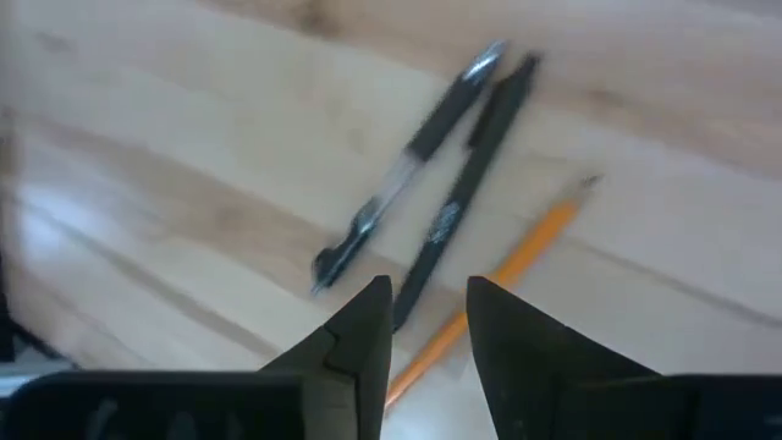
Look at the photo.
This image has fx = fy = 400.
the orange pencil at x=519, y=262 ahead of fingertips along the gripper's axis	54 mm.
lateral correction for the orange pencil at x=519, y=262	43 mm right.
